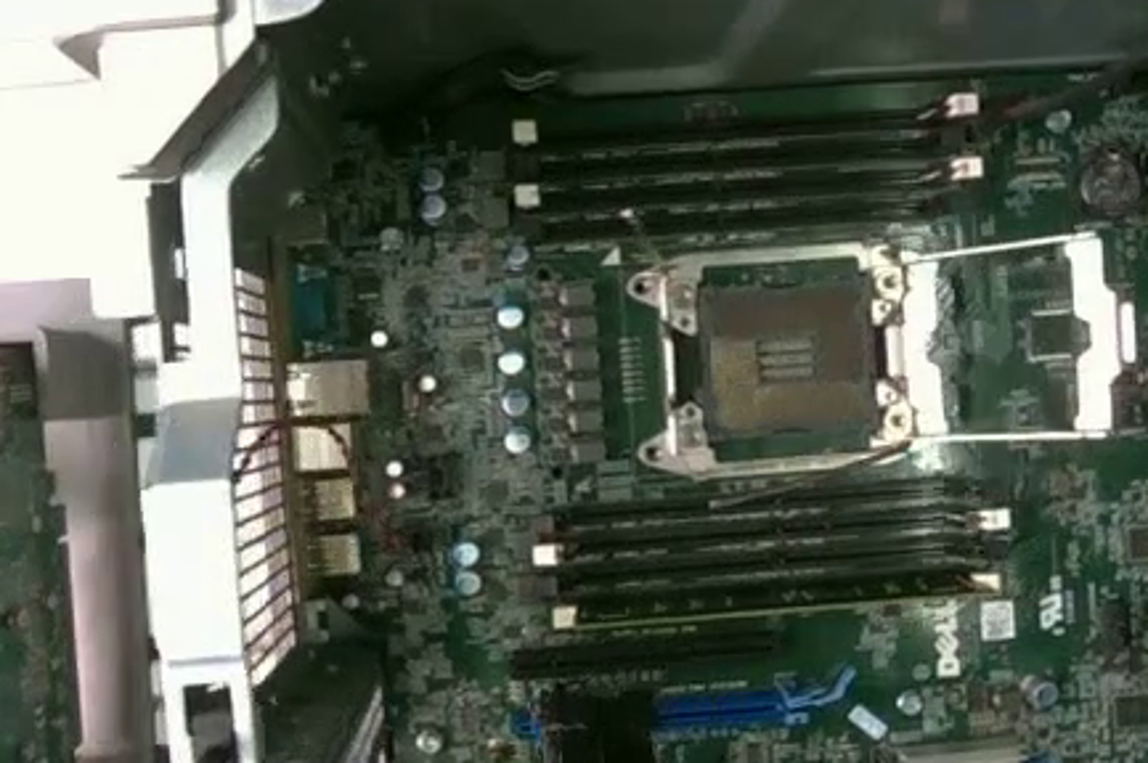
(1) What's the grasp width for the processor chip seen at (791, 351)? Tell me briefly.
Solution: Just about 5.6 centimeters.
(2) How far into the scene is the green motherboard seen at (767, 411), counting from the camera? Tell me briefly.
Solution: Depth: 35.1 centimeters.
